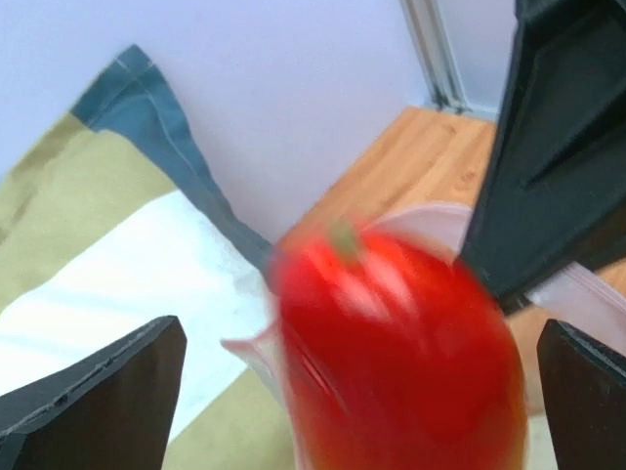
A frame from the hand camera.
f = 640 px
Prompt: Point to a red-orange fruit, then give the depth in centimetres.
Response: 398,393, 14.0 centimetres

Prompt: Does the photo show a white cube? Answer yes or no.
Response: no

